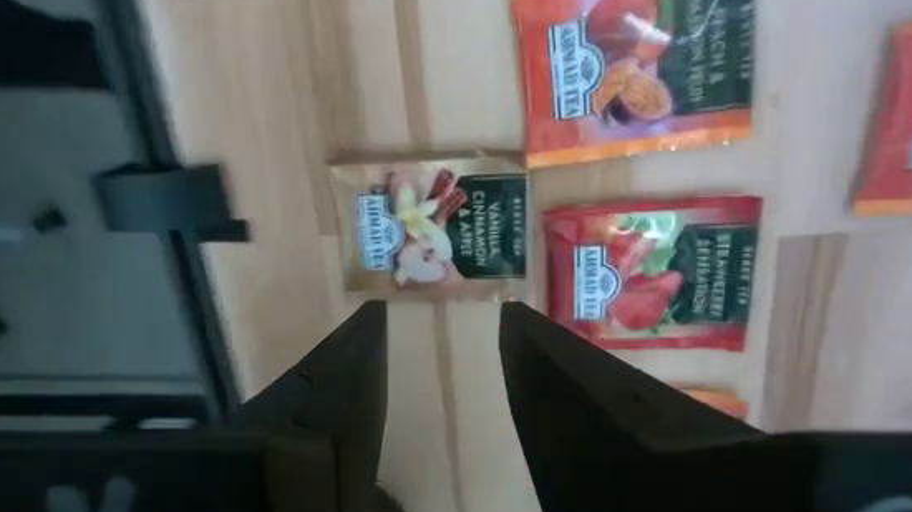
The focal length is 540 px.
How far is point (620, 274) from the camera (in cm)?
20.7
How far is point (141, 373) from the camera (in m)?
0.26
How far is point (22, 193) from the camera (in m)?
0.23
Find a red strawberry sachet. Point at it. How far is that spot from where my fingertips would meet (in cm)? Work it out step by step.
Where the fingertips would meet: at (445, 319), depth ≈ 10.9 cm
Red strawberry sachet: at (650, 257), depth ≈ 20.3 cm
Ahead = object depth − fingertip depth = 20.3 − 10.9 = 9.4 cm
Right of the fingertips ≈ 8.7 cm
Down from the fingertips ≈ -0.7 cm
Total distance = √(ahead² + right² + down²) = √(9.4² + 8.7² + (-0.7)²) = 12.8 cm
